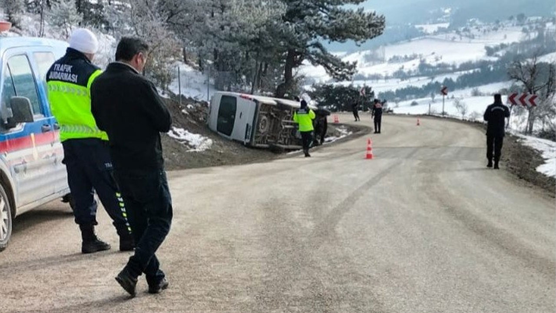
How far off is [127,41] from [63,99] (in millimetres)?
1482

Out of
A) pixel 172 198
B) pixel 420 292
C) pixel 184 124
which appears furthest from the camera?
pixel 184 124

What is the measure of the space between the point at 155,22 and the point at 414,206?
23539 mm

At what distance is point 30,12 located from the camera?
32.0 m

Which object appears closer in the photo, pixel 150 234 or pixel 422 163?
pixel 150 234

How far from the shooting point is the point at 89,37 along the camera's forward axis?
5.49 metres

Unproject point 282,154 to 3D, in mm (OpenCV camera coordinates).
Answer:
(173, -82, 24469)

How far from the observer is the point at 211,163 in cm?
1991

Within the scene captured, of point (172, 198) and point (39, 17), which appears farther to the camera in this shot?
point (39, 17)

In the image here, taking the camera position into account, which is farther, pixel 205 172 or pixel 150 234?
pixel 205 172

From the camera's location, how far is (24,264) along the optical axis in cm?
545

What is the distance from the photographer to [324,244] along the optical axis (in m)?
6.58

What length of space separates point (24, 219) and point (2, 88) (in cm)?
212

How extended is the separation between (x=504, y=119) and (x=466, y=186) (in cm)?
389

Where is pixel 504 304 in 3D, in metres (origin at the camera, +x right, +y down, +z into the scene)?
(1.90, 1.24, 4.91)

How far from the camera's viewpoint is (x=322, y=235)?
7.05m

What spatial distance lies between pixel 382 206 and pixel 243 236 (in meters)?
3.34

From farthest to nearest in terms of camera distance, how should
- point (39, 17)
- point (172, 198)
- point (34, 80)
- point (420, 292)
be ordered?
point (39, 17)
point (172, 198)
point (34, 80)
point (420, 292)

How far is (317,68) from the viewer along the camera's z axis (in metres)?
49.4

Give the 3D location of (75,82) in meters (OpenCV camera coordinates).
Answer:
(-1.87, -0.69, 5.39)

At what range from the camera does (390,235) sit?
724cm

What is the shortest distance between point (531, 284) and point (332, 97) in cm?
5935

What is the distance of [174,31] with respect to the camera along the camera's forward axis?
119 feet
